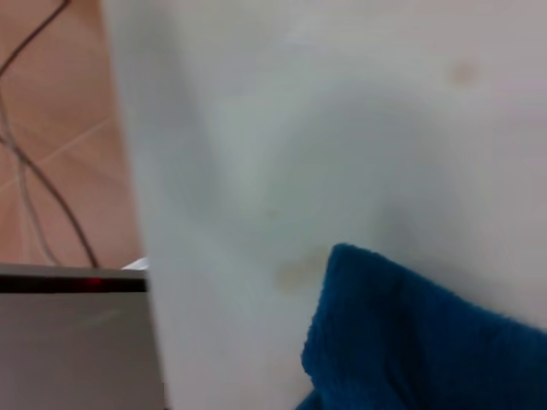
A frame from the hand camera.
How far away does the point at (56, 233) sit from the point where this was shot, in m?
Depth: 1.535 meters.
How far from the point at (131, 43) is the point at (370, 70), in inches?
5.6 inches or so.
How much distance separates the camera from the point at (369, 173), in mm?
I'd say 223 millimeters.
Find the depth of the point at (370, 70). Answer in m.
Its depth is about 0.227 meters.
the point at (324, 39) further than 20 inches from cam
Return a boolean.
False
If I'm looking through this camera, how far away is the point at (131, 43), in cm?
Roughly 29.1 centimeters from the viewpoint.
